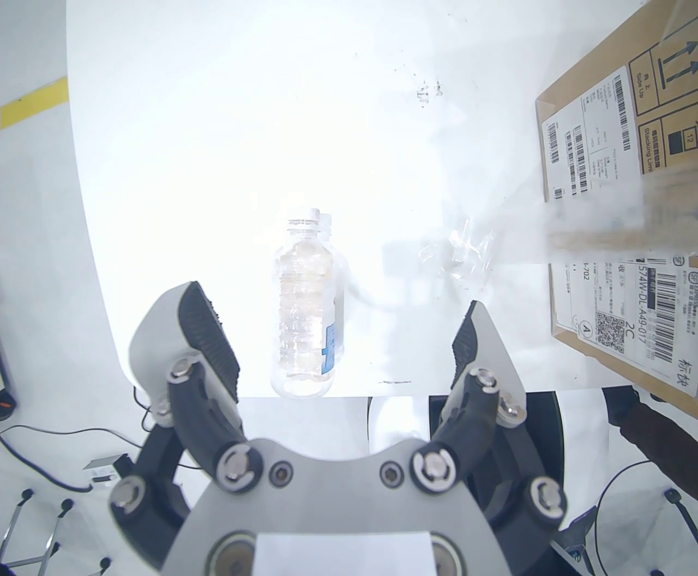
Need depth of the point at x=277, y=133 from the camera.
about 265 millimeters
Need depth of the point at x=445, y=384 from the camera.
about 296 millimeters
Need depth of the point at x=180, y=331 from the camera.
about 91 millimeters
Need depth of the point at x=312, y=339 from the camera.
about 223 millimeters
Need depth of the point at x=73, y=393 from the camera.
about 1089 millimeters
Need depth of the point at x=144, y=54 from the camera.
about 262 millimeters
